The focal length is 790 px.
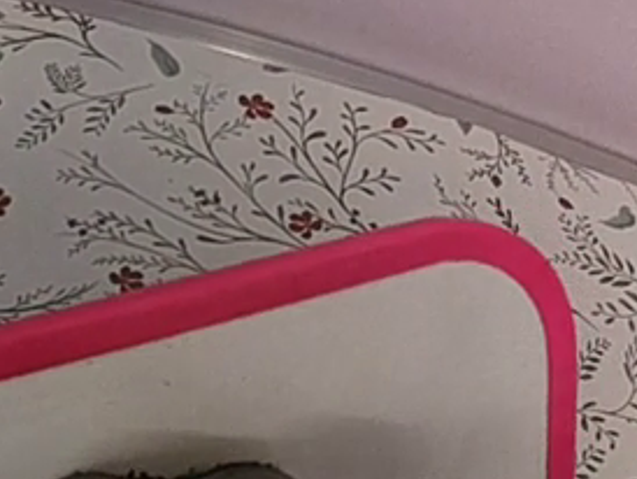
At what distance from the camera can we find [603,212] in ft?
1.443

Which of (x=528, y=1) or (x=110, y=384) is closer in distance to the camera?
(x=110, y=384)

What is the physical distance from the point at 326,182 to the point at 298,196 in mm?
18

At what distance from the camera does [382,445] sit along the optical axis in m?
0.109

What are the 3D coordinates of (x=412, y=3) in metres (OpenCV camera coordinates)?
(0.055, -0.130, 0.427)

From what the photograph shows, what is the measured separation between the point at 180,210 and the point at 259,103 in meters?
0.084

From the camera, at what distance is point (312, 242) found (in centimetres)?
37.5

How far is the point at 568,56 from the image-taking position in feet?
1.433

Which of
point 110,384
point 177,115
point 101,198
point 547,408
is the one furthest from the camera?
point 177,115

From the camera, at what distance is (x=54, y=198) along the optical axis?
1.154ft

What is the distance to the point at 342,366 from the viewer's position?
4.08 inches

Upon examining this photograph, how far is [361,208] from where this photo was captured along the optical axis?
1.292ft

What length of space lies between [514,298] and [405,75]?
1.191 feet

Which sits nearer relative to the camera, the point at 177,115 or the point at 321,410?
the point at 321,410

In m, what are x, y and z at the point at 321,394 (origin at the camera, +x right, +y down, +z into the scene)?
(0.001, 0.020, 0.103)

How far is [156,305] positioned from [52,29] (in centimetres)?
36.6

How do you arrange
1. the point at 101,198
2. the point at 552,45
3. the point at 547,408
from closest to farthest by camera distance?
the point at 547,408 < the point at 101,198 < the point at 552,45

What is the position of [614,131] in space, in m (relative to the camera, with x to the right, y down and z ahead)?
(0.187, -0.068, 0.474)

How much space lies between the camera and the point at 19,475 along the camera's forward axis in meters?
0.088

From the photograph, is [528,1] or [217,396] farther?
[528,1]

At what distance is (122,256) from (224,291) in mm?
260

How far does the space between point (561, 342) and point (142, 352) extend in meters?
0.066

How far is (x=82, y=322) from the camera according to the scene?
0.291ft
